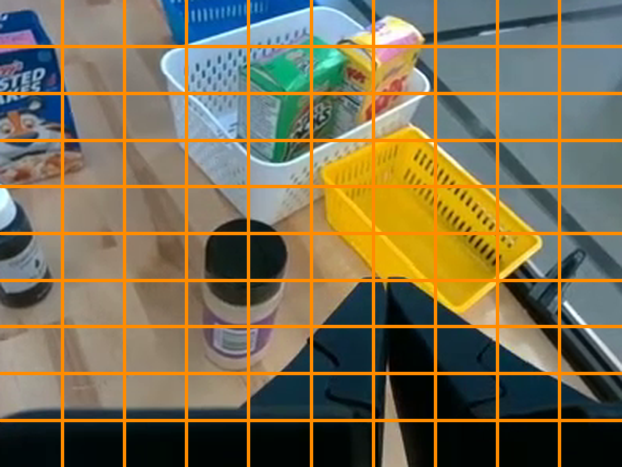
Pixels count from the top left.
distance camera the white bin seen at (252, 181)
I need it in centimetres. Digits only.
38.3

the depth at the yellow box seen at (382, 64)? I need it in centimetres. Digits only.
37.7

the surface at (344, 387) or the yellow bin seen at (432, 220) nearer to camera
surface at (344, 387)

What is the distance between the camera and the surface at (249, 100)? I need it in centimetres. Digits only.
36.2

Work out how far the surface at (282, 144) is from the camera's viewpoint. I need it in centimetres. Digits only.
37.5

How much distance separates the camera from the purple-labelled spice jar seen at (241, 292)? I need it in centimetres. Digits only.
27.3

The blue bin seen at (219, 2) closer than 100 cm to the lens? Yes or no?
yes

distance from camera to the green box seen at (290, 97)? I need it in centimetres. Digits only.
34.6

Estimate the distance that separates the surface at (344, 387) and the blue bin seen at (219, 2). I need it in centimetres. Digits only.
58.8

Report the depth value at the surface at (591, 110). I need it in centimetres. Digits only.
204.4

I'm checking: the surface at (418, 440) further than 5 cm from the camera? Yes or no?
yes

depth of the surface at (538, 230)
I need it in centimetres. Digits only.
160.0

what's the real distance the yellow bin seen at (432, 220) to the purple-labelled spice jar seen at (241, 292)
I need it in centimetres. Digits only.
23.7

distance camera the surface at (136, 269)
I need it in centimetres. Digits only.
38.9

